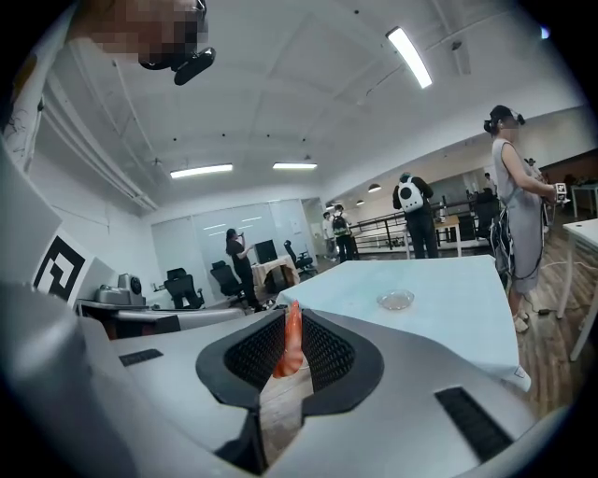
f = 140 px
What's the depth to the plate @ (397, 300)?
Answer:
0.50 metres, roughly.
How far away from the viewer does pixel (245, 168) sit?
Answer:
Looks like 3.67 metres.
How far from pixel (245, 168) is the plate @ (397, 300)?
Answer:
Straight line: 4.36 metres.
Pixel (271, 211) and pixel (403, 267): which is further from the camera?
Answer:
pixel (271, 211)
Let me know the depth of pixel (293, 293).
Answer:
Estimated at 0.95 metres.
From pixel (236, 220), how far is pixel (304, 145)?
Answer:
Best guess: 2.79 metres.
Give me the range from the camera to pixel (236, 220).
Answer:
That's 3.48 metres.
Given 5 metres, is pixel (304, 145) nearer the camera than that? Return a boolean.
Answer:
True
